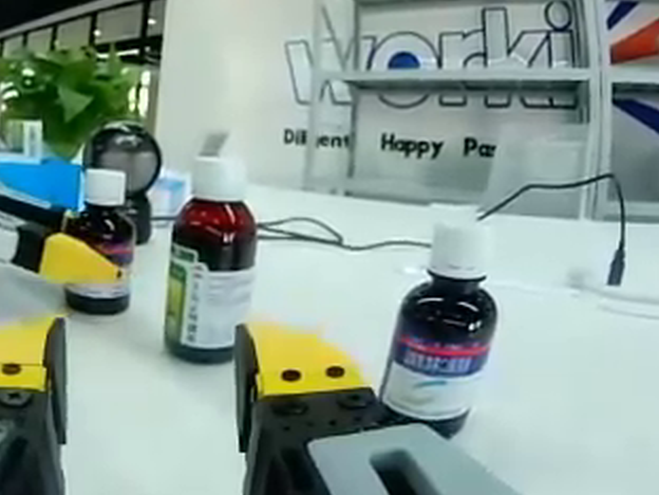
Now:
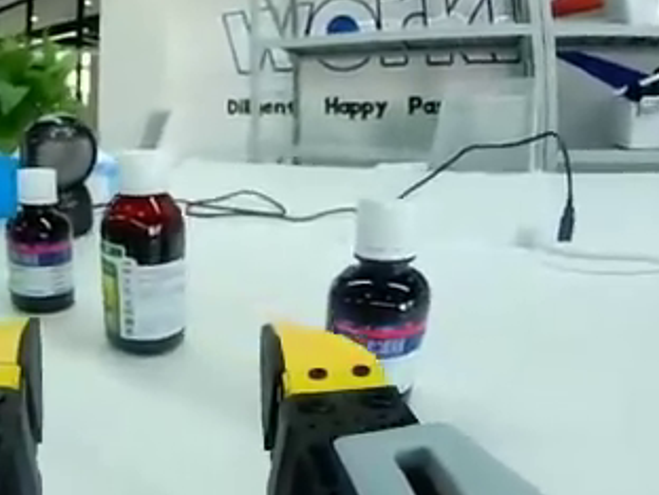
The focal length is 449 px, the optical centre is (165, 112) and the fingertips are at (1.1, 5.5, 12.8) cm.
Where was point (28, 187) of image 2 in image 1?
[96, 187]
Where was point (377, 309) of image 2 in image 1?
[447, 327]
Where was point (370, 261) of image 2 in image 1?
[443, 278]
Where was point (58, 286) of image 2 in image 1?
[115, 289]
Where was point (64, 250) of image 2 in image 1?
[126, 254]
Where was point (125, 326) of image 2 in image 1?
[187, 333]
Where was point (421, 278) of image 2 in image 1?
[489, 299]
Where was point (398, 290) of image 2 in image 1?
[468, 309]
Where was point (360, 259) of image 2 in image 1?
[433, 275]
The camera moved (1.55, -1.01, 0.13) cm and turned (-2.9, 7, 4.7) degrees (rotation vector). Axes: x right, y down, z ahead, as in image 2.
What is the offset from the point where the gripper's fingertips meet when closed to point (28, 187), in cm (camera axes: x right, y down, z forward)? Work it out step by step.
Same point in image 1: (96, 187)
Lens distortion: too large to triangulate
Depth: about 29.7 cm
Right of the camera: about -9.5 cm
Down from the camera: about 5.2 cm
From the fingertips = (right, down, depth) - fingertips = (-9.5, 5.2, 29.7) - (1.1, 5.5, 12.8) = (-10.6, -0.3, 16.9) cm
Between the fingers? no
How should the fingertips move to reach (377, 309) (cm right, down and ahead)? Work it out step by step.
Same point in image 1: (447, 327)
Lens distortion: too large to triangulate
Depth: about 15.3 cm
Right of the camera: about 8.5 cm
Down from the camera: about 7.9 cm
From the fingertips = (right, down, depth) - fingertips = (8.5, 7.9, 15.3) - (1.1, 5.5, 12.8) = (7.4, 2.4, 2.5) cm
Between the fingers? no
